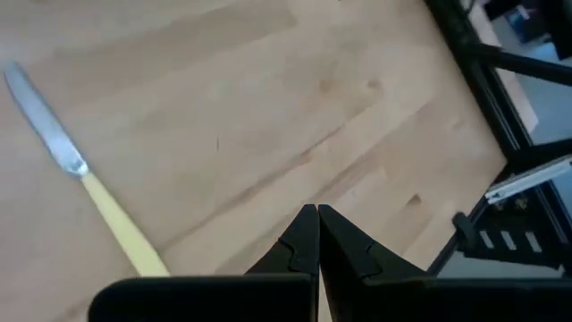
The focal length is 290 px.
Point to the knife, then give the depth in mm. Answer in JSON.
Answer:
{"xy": [117, 220], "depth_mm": 239}

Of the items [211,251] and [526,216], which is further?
[526,216]

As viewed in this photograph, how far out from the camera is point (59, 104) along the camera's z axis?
23.7cm

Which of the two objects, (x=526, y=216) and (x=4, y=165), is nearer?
(x=4, y=165)

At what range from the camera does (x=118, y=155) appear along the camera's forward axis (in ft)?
0.823

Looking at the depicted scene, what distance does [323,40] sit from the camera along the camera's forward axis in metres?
0.381

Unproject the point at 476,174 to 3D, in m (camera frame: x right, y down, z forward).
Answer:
(0.321, 0.019, 0.489)

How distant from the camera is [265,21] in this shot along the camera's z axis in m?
0.346

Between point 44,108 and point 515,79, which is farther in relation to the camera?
point 515,79

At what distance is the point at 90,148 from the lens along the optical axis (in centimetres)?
24.2

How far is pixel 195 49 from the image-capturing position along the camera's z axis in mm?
299

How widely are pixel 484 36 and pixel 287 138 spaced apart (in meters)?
0.488

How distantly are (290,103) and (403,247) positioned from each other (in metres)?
0.240

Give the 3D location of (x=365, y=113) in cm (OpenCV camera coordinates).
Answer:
(10.6, -6.9, 39.3)

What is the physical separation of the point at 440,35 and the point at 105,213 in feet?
1.849

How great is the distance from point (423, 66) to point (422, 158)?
0.514 ft

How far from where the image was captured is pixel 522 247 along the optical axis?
59.7cm

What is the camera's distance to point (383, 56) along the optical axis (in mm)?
429
